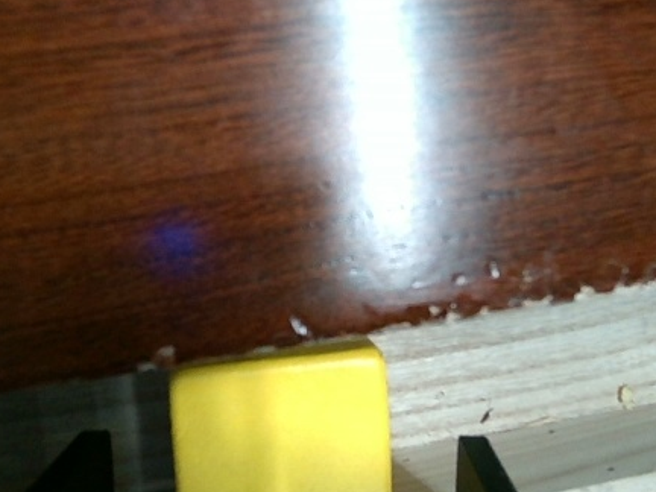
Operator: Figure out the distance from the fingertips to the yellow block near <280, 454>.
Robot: 3.2 cm
